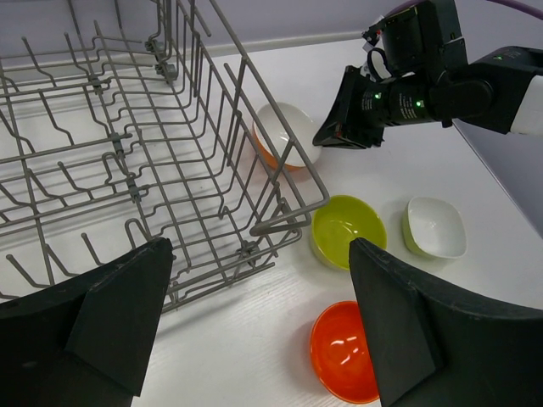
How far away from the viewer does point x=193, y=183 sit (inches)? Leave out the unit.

19.0

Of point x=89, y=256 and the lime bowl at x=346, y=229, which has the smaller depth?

point x=89, y=256

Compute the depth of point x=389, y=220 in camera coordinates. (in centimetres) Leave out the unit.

54.8

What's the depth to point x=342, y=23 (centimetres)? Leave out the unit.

72.1

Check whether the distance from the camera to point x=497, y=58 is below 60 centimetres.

yes

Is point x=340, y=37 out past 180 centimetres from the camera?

no

